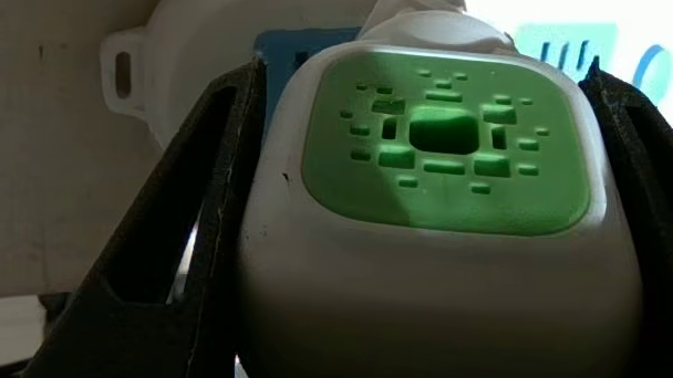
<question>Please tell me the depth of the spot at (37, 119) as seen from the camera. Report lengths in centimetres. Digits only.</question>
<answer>17.2</answer>
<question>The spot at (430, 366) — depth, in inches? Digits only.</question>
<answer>3.1</answer>
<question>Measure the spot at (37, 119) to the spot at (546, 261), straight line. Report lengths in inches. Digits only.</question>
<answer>5.3</answer>
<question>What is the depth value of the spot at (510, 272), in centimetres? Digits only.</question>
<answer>8.0</answer>
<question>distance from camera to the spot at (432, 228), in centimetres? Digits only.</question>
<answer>8.3</answer>
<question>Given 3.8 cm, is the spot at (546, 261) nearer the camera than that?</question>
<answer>no</answer>
